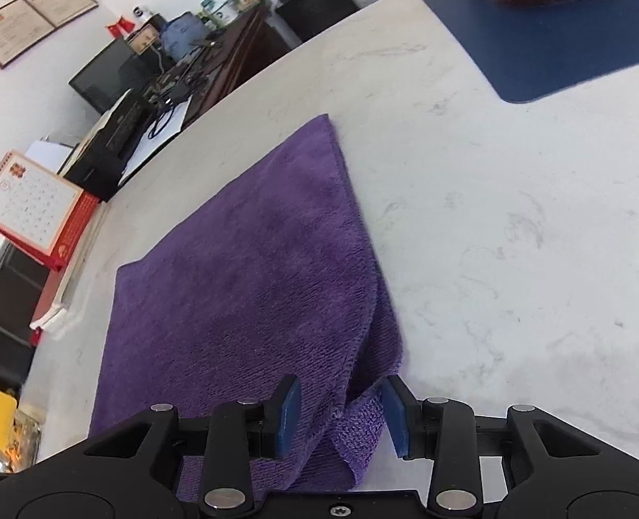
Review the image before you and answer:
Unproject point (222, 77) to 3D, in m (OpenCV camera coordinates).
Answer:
(-0.261, -0.491, 0.955)

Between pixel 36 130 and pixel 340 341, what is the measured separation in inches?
58.51

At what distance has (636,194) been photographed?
14.7 centimetres

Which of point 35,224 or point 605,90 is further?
point 35,224

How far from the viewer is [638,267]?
131 millimetres

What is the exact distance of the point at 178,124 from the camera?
2.766 ft

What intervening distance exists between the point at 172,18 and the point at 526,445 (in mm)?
2277

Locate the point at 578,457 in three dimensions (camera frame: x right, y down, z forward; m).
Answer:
(0.048, 0.036, 0.055)

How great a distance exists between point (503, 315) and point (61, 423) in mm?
534

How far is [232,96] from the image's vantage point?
0.62m

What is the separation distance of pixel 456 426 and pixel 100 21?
2.28 metres

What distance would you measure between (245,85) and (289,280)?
48.0 cm

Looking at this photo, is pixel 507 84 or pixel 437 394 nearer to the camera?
pixel 437 394

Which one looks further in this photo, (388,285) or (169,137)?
(169,137)

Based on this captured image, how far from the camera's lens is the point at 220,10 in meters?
1.59

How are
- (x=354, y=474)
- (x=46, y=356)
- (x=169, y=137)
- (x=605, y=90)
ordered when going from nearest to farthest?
(x=354, y=474) → (x=605, y=90) → (x=46, y=356) → (x=169, y=137)

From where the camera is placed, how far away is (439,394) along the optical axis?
0.16 metres

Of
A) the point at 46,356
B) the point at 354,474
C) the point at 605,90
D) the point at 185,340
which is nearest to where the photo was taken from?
the point at 354,474

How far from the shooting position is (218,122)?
1.911ft

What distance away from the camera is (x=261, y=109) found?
19.46 inches

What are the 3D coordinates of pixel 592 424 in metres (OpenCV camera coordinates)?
(0.104, 0.061, 0.114)

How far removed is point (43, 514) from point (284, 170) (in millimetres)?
321

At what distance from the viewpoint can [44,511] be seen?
41 millimetres
